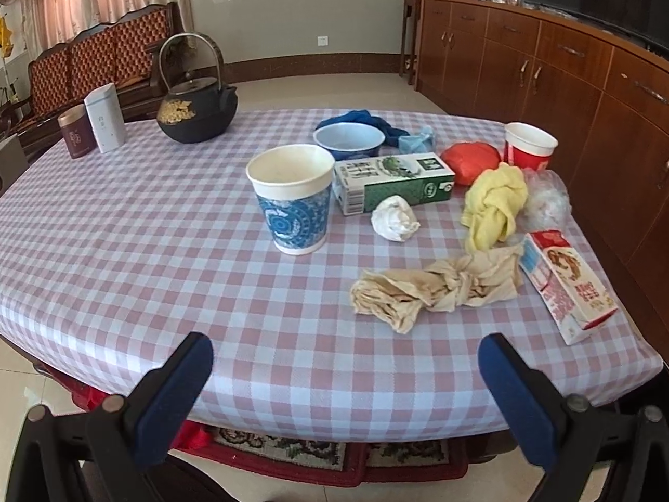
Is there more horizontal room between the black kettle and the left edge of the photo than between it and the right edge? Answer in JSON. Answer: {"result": "no"}
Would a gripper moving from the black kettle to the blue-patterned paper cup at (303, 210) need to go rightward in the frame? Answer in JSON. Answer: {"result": "yes"}
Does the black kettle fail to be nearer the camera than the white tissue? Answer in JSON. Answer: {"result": "yes"}
